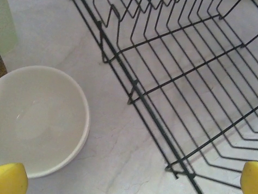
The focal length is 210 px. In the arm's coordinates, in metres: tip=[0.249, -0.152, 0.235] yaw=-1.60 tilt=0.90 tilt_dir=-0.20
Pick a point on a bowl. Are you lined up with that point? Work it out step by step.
Bowl: pixel (31, 120)
Spot straight below the gripper: (98, 186)
Error right in the picture ≈ -0.097 m
Error up in the picture ≈ 0.083 m
Picture right, in the arm's axes = (cos(yaw), sin(yaw)) = (cos(-1.60), sin(-1.60)) = (-0.029, -1.000)
Picture up, in the arm's axes = (-sin(yaw), cos(yaw)) = (1.000, -0.029)
Move = error right × picture right + error up × picture up = -0.097 × (-0.029, -1.000) + 0.083 × (1.000, -0.029) = (0.086, 0.095) m
Goal = tip + move = (0.249, -0.152) + (0.086, 0.095) = (0.335, -0.057) m
Distance to move = √(0.086² + 0.095²) = 0.128 m
Lined up (within 0.02 m)? 0.128 ≥ 0.02, so no
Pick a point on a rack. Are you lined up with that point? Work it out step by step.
Rack: pixel (189, 71)
Spot straight below the gripper: (98, 186)
Error right in the picture ≈ 0.150 m
Error up in the picture ≈ 0.189 m
Picture right, in the arm's axes = (cos(yaw), sin(yaw)) = (cos(-1.60), sin(-1.60)) = (-0.029, -1.000)
Picture up, in the arm's axes = (-sin(yaw), cos(yaw)) = (1.000, -0.029)
Move = error right × picture right + error up × picture up = 0.150 × (-0.029, -1.000) + 0.189 × (1.000, -0.029) = (0.185, -0.155) m
Goal = tip + move = (0.249, -0.152) + (0.185, -0.155) = (0.434, -0.307) m
Distance to move = √(0.185² + (-0.155)²) = 0.241 m
Lined up (within 0.02 m)? 0.241 ≥ 0.02, so no
